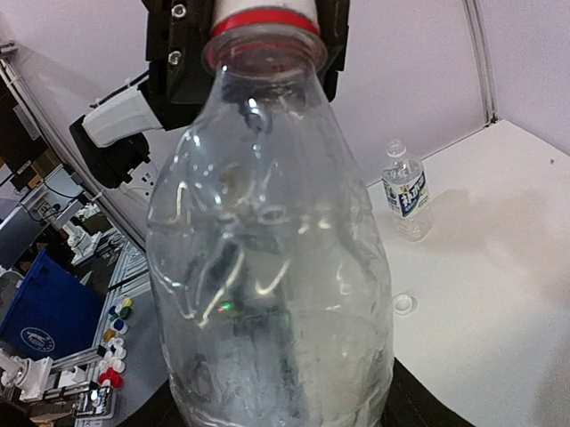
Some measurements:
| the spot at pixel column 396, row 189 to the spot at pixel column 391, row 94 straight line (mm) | 307 |
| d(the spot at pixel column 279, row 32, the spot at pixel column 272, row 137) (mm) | 31 |
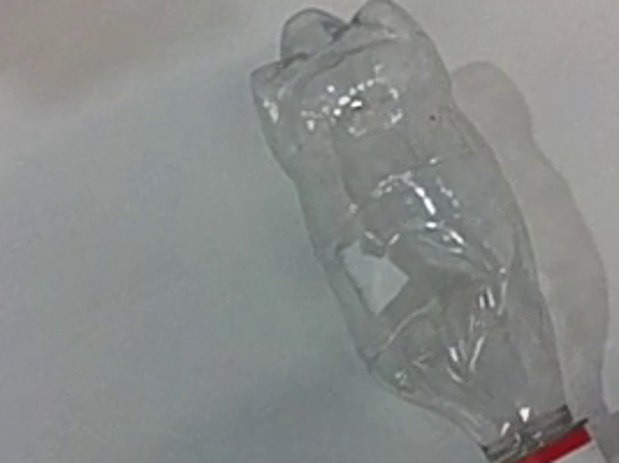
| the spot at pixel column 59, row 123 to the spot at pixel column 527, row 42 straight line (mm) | 191 |
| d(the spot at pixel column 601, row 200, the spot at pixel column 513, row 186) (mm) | 31 |
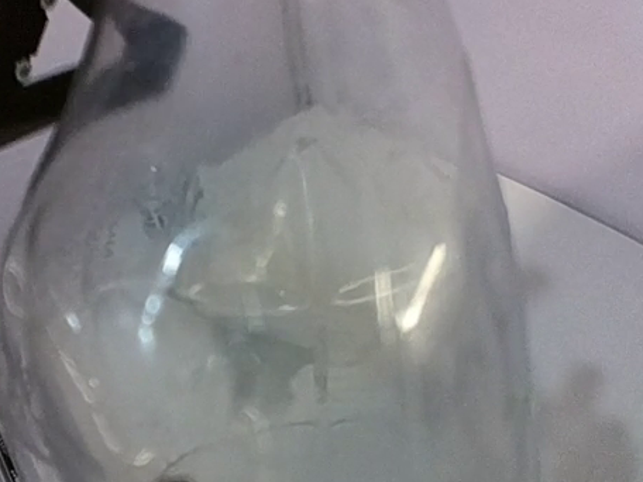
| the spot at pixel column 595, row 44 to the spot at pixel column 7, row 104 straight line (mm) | 584 |
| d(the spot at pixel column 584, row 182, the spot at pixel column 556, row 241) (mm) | 104 |
